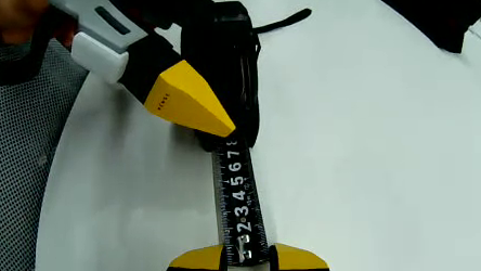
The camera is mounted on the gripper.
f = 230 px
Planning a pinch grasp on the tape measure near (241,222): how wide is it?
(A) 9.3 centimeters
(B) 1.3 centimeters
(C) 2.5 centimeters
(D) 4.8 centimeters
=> (C) 2.5 centimeters
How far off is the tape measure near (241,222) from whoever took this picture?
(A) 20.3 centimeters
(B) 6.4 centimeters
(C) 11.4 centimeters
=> (C) 11.4 centimeters
